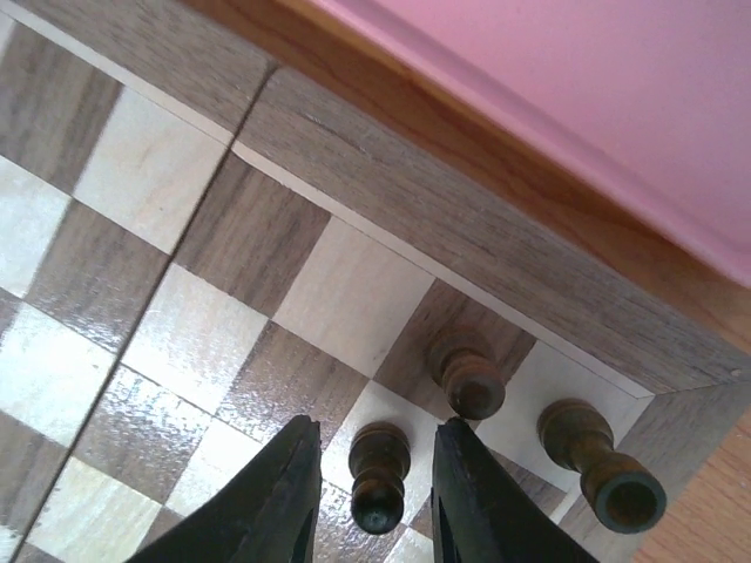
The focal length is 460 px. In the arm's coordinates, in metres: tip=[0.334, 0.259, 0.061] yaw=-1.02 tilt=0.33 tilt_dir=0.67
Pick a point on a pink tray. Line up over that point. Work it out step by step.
Pink tray: pixel (629, 90)
Where the gripper would land: (385, 403)
Offset right in the image ≈ 0.066 m
Offset up in the image ≈ 0.082 m
Image right, in the arm's axes = (cos(yaw), sin(yaw)) = (cos(-1.02), sin(-1.02)) = (0.523, -0.852)
Image up, in the arm's axes = (-sin(yaw), cos(yaw)) = (0.852, 0.523)
Move = offset right × image right + offset up × image up = 0.066 × (0.523, -0.852) + 0.082 × (0.852, 0.523) = (0.104, -0.013) m
Target = tip + move = (0.334, 0.259) + (0.104, -0.013) = (0.438, 0.246) m
Distance to move = √(0.104² + (-0.013)²) = 0.105 m
Already lined up (within 0.02 m)? 0.105 ≥ 0.02, so no
